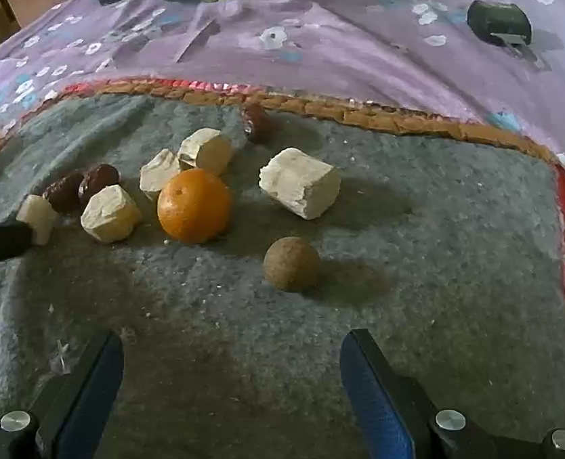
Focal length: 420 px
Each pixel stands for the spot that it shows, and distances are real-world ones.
direct distance point <80, 64>–point <10, 215>:
0.226 metres
direct distance point <15, 230>–point <231, 139>:
0.129 metres
direct distance point <543, 73>–point <379, 436>:
0.302 metres
